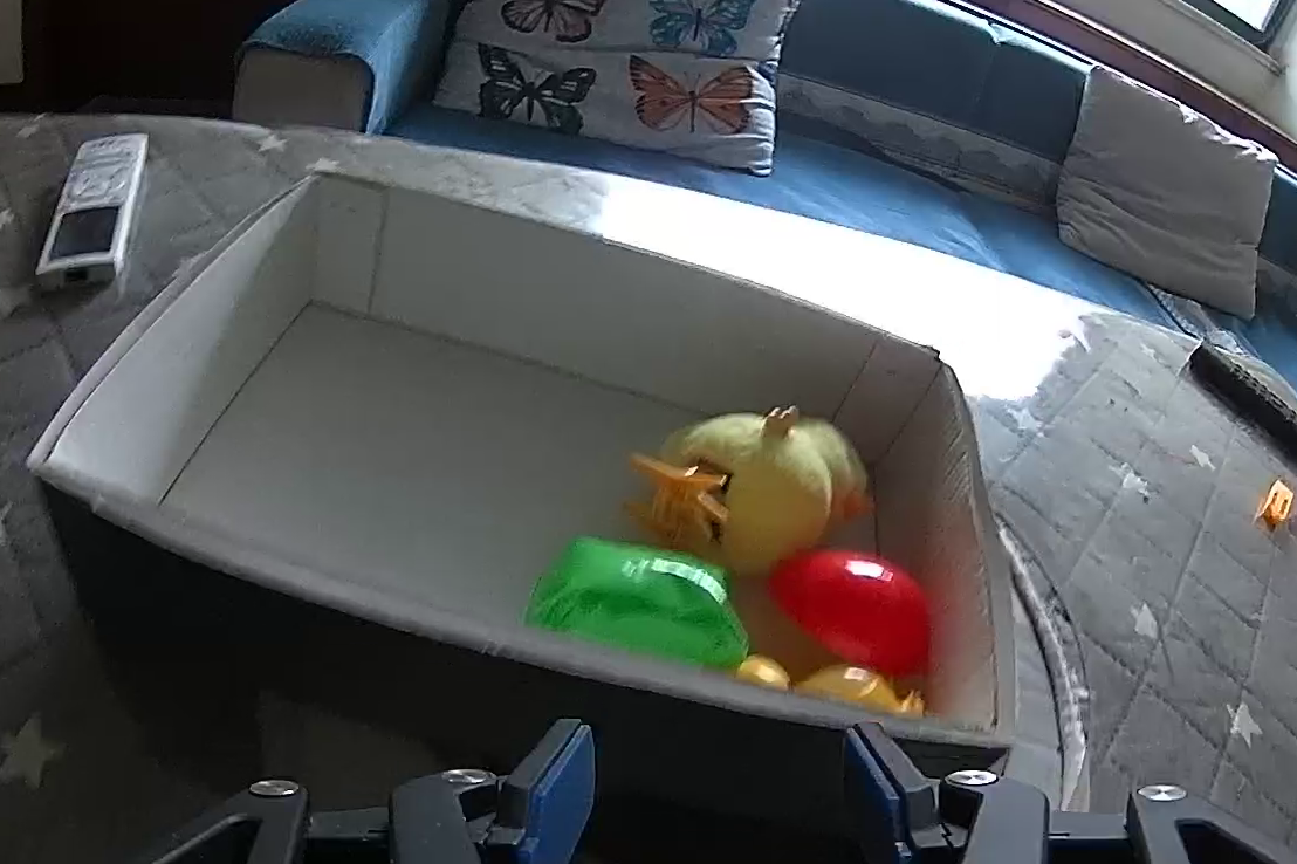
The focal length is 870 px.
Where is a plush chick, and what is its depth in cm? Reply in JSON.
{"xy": [750, 492], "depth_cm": 29.4}
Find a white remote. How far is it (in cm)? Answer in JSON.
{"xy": [87, 238], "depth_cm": 33.4}
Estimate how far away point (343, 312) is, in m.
0.356
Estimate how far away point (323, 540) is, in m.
0.276
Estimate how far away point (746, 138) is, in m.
1.446
